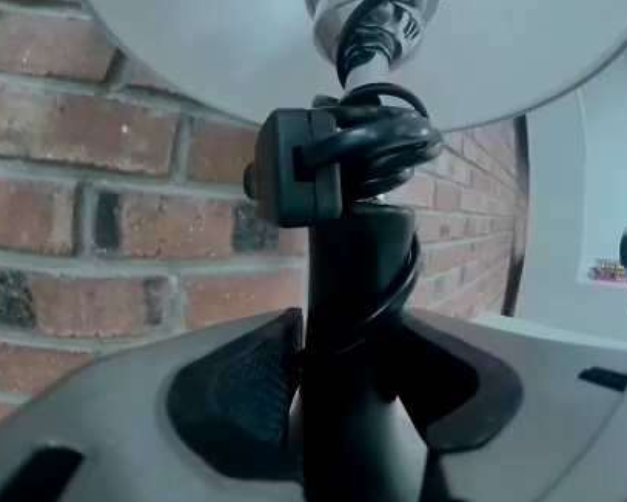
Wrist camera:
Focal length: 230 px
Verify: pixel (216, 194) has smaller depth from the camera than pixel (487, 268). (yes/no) yes
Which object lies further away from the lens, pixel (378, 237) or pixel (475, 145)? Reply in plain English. Pixel (475, 145) is more distant.
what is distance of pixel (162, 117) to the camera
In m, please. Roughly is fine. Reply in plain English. Depth: 0.13 meters.
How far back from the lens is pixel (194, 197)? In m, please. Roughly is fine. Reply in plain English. 0.16 meters from the camera.
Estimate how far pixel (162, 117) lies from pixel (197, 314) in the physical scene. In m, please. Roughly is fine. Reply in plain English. Roughly 0.15 meters.
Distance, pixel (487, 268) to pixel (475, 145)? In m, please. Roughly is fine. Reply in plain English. Around 0.40 meters, point to point.
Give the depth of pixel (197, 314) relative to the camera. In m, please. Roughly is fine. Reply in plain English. 0.19 meters from the camera.
